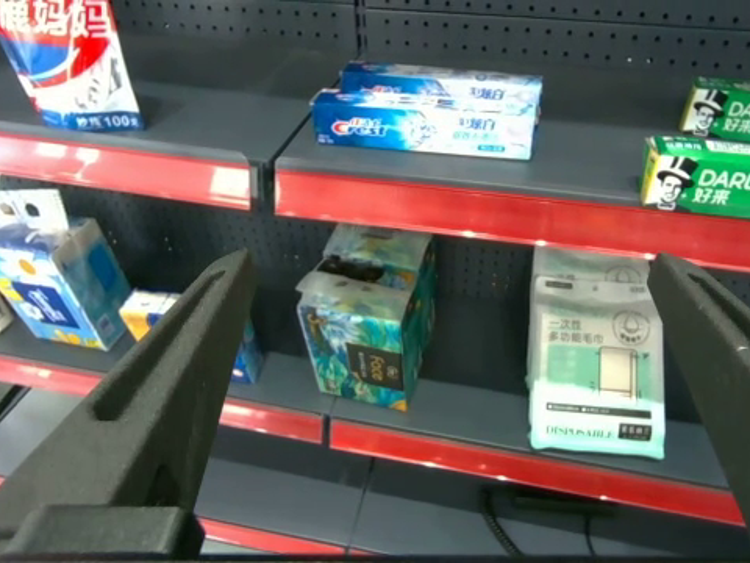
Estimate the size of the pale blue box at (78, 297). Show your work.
Real size ≈ 20.1 cm
Endpoints: (24, 225), (113, 344)
Size in the image = √((113 - 24)² + (344 - 225)²) = 149 px
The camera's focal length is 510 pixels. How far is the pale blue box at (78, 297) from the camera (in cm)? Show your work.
Distance from the camera = focal length × real size / size in the image = 510 × 20.1 / 149 = 68.8 cm
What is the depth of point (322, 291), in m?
0.612
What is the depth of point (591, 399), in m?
0.679
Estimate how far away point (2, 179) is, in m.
0.705
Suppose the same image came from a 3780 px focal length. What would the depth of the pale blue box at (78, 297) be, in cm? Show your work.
Distance from the camera = focal length × real size / size in the image = 3780 × 20.1 / 149 = 509.9 cm
